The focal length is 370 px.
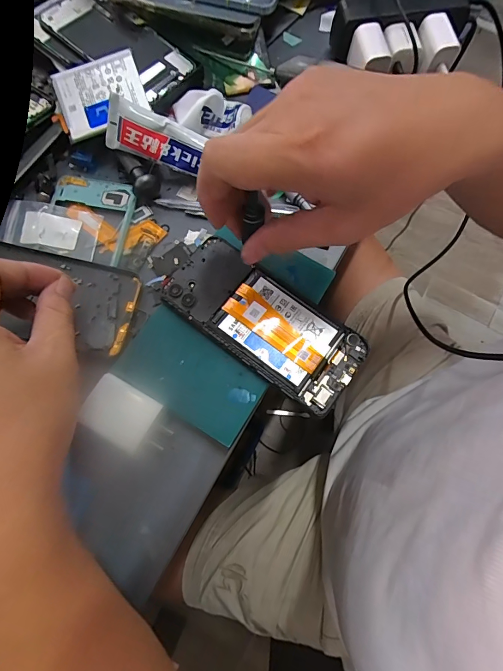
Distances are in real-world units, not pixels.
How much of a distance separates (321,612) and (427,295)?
3.013 feet

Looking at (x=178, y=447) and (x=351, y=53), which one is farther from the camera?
(x=351, y=53)

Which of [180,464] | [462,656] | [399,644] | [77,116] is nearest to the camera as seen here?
[462,656]

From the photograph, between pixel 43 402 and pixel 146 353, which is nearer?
pixel 43 402

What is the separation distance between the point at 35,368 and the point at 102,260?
0.155 metres

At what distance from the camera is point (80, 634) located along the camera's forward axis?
0.597 feet

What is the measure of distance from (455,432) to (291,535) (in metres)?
0.288

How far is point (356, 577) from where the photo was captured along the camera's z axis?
0.294 metres

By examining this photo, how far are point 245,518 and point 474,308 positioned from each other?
3.155ft

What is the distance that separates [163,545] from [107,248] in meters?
0.245

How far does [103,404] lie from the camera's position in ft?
0.883

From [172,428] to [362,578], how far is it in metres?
0.189

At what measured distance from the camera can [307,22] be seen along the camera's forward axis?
1.375ft

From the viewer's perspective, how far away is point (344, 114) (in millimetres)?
172

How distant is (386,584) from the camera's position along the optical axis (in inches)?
10.16

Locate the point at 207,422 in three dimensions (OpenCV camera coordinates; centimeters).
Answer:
(-3.2, 6.4, 27.0)

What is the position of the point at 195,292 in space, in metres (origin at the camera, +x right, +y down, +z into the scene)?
(-0.044, -0.034, 0.292)

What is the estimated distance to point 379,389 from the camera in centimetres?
52.9

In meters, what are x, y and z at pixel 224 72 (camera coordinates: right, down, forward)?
(-0.028, -0.273, 0.382)

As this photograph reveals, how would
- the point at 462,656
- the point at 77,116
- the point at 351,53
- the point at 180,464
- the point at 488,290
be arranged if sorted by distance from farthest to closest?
1. the point at 488,290
2. the point at 351,53
3. the point at 77,116
4. the point at 180,464
5. the point at 462,656

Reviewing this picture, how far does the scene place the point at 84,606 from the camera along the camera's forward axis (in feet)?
0.618

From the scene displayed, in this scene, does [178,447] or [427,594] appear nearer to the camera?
[427,594]

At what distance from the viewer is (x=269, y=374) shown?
0.899ft
